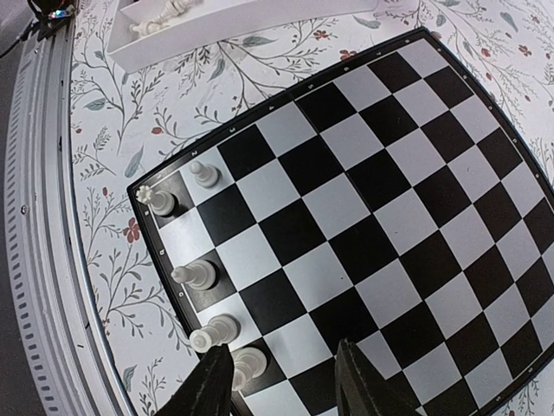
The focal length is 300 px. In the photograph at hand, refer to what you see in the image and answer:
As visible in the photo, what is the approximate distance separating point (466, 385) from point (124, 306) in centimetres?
25.3

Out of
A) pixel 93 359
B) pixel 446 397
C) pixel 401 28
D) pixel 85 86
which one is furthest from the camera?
pixel 85 86

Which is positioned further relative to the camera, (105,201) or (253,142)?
(105,201)

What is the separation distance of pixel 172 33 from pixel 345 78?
6.18 inches

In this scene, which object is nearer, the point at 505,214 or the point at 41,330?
the point at 505,214

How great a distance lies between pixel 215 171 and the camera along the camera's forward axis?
0.629 ft

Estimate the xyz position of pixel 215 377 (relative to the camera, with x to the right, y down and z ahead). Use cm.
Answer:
(-1.8, 5.0, 7.5)

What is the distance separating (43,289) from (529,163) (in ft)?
1.418

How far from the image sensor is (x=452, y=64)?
190mm

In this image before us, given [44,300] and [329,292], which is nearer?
[329,292]

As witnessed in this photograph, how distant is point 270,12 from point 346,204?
183 millimetres

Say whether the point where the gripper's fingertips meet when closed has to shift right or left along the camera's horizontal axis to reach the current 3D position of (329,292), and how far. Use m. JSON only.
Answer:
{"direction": "right", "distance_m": 0.029}

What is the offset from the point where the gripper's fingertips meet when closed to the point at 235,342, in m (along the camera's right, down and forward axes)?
(-0.028, 0.032, 0.075)

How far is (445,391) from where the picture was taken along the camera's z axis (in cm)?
14.2

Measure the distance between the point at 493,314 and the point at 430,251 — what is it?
6.5 centimetres

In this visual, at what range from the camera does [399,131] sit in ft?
0.604

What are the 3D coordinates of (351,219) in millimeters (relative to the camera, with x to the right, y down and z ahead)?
(45, 8, 176)

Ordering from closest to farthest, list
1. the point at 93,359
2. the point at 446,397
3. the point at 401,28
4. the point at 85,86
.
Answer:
the point at 446,397, the point at 93,359, the point at 401,28, the point at 85,86

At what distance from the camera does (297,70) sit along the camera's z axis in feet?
0.739

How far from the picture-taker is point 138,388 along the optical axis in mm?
185

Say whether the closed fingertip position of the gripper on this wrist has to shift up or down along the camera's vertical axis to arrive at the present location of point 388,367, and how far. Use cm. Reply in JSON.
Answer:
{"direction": "down", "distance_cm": 4.5}

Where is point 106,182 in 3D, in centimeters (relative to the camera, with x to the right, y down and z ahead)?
(-15.0, -2.1, 22.9)

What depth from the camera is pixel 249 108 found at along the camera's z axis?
0.206m

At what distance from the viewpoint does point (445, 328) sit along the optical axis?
0.497 ft

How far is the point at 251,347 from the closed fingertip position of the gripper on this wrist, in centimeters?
8.0

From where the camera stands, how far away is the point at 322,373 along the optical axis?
0.515ft

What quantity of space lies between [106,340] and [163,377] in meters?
0.059
